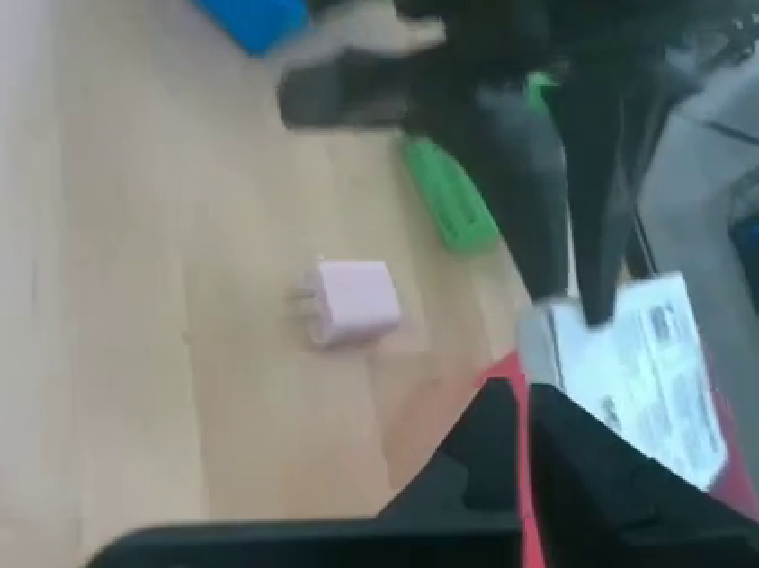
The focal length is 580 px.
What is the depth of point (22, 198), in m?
0.25
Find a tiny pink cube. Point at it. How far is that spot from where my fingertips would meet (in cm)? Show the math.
Where the fingertips would meet: pixel (525, 418), depth ~ 10.9 cm
Tiny pink cube: pixel (357, 301), depth ~ 30.9 cm
Forward = object depth - fingertip depth = 30.9 - 10.9 = 20.0 cm
Right of the fingertips ~ -7.0 cm
Down from the fingertips ~ -2.8 cm
Straight-line distance = sqrt(forward**2 + right**2 + down**2) = sqrt(20.0**2 + (-7.0)**2 + (-2.8)**2) = 21.4 cm
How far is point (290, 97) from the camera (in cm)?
19.7
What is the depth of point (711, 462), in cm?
22.6
